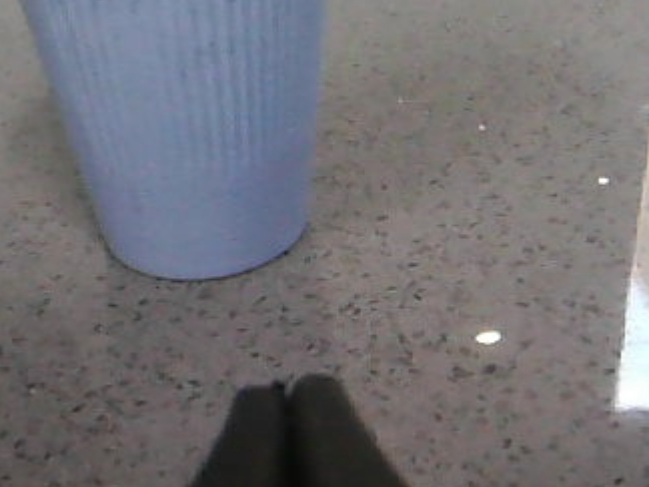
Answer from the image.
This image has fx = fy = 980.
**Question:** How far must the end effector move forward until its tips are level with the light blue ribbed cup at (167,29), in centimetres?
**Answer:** It's 10.2 cm.

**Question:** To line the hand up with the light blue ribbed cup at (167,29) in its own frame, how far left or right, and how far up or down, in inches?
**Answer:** The gripper should go 1.0 in left and 1.2 in up.

